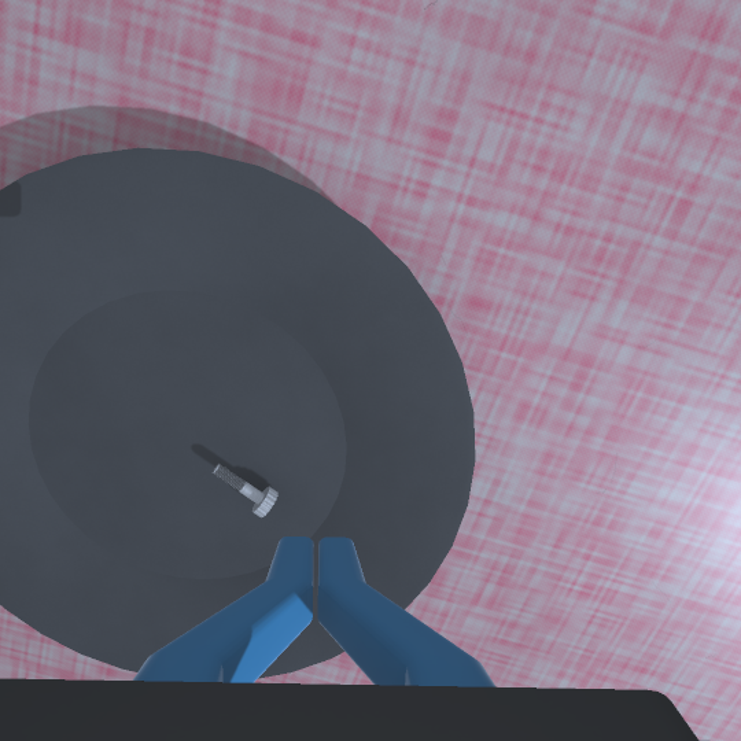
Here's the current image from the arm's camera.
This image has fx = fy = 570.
1. Forward distance along the gripper's axis, fingertips to the bolt at (249, 490)?
(a) 3 inches
(b) 13 inches
(c) 24 inches
(d) 7 inches
a
2. Where's the plate at (166, 376) relative to the claw, left or right?
(a) right
(b) left
b
3. Is the bolt at (249, 490) located at the right of the gripper, in this picture?
(a) No
(b) Yes
a
4. Report the distance the plate at (166, 376) lies ahead of the fingertips along the gripper's heading.
(a) 6 inches
(b) 4 inches
(c) 12 inches
(d) 8 inches
b
5. Point (520, 393), left or right of the fingertips, and how much?
(a) right: 3 inches
(b) left: 3 inches
a
6. Is point (183, 504) within a radius of 2 inches around the gripper fingertips?
(a) No
(b) Yes
a
7. Do the fingers need to come up or go down in the wrist cam's view to aim at the plate at (166, 376)?
(a) up
(b) down
a
